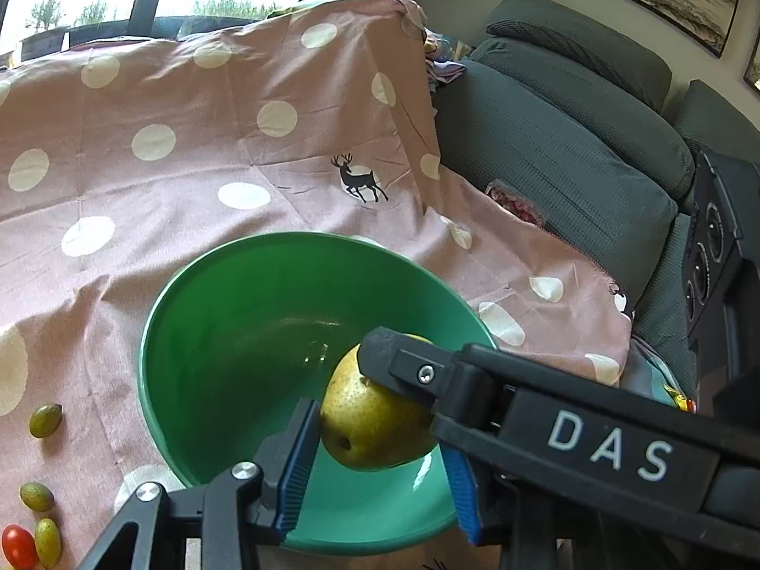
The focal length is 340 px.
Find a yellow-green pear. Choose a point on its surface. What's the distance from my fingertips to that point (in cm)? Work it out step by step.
Where the fingertips would meet: pixel (384, 410), depth ≈ 13.1 cm
Yellow-green pear: pixel (373, 419), depth ≈ 11.0 cm
Forward = object depth - fingertip depth = 11.0 - 13.1 = -2.1 cm
Right of the fingertips ≈ -0.4 cm
Down from the fingertips ≈ -0.2 cm
Total distance = √(forward² + right² + down²) = √((-2.1)² + (-0.4)² + (-0.2)²) = 2.1 cm
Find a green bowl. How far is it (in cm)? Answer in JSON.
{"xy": [219, 320], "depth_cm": 20.8}
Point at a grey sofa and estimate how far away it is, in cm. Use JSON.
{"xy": [576, 172], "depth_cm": 55.0}
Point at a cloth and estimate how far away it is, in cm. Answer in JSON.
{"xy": [164, 144], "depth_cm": 35.0}
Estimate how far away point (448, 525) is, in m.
0.115
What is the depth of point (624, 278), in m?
0.524
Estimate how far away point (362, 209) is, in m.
0.445
